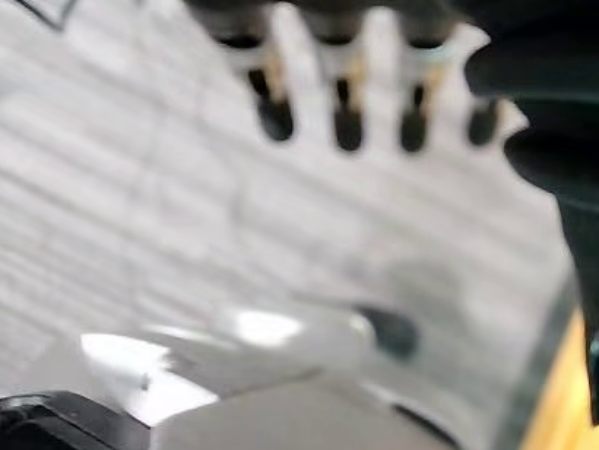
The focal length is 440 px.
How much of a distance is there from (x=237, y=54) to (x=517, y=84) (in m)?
0.100

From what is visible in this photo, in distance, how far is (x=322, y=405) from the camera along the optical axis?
0.131m

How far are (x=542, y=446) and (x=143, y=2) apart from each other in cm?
69.8

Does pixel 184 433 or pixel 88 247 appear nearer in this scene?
pixel 184 433

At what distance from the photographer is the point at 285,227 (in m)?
0.581

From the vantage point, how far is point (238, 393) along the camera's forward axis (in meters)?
0.126

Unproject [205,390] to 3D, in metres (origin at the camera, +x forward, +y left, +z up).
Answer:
(0.133, 0.027, -0.049)

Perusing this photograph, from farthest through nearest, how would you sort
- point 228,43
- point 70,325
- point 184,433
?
point 70,325 > point 228,43 > point 184,433

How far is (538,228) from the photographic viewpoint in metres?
0.598

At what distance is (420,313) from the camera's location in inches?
22.62

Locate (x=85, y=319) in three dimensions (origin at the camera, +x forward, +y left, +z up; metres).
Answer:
(0.555, 0.246, -0.111)

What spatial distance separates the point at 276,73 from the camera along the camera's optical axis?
0.160 m

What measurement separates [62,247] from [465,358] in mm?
523

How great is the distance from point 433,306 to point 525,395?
173 mm

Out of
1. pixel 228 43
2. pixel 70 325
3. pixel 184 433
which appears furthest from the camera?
pixel 70 325

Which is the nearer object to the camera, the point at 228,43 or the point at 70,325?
the point at 228,43

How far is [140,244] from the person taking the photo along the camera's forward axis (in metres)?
0.571

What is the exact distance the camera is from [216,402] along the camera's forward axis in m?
0.119

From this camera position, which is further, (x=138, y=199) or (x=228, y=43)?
(x=138, y=199)

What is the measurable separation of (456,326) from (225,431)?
1.730 feet

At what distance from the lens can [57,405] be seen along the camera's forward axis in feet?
0.407

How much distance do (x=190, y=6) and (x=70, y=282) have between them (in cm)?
52.4

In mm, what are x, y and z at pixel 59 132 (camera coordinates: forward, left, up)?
(594, 291, 114)
